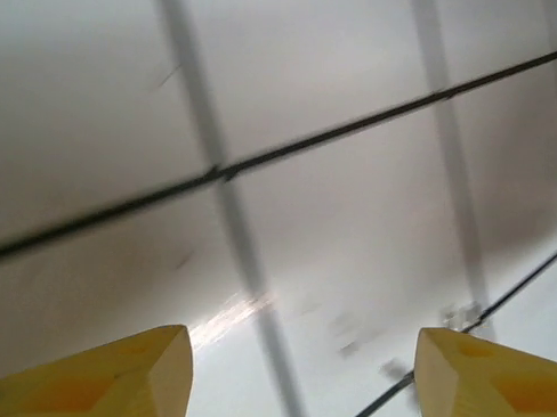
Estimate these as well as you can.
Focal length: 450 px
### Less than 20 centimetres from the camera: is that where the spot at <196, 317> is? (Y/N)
Y

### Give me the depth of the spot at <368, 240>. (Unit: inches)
The camera is 6.2 inches from the spot at <368, 240>.

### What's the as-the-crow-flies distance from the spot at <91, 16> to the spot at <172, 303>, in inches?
roughly 3.0 inches

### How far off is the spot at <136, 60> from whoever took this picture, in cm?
Approximately 11.3 centimetres.

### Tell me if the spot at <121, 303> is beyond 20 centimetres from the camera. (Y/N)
N

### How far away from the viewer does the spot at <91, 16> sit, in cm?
That's 10.7 centimetres.

